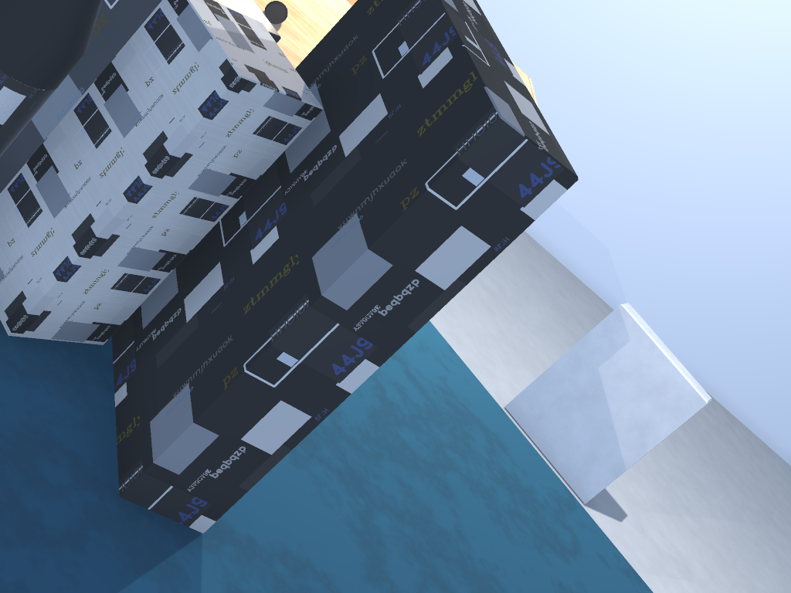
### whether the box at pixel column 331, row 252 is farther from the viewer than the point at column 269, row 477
no

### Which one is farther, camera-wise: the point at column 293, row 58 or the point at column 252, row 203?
point at column 293, row 58

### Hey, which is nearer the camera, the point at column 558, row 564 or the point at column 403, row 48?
point at column 403, row 48

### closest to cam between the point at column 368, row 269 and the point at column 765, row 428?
point at column 368, row 269

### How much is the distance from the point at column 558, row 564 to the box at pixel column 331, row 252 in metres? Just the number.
0.462

